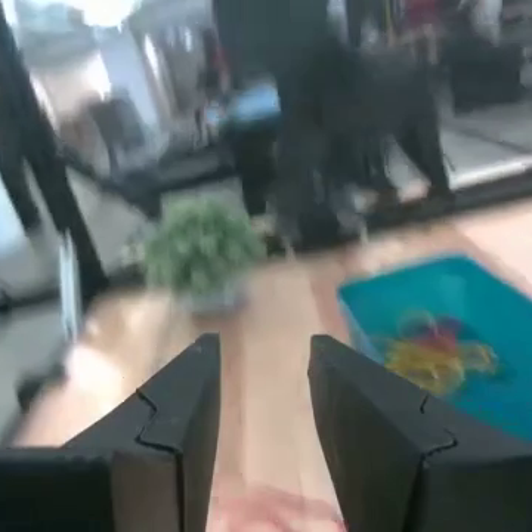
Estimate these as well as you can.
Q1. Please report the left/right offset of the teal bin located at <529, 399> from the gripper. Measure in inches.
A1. 7.1 inches right

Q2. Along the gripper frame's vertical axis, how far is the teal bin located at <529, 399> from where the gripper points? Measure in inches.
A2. 4.9 inches down

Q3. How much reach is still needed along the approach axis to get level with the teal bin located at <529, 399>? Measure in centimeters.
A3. 15.3 centimeters

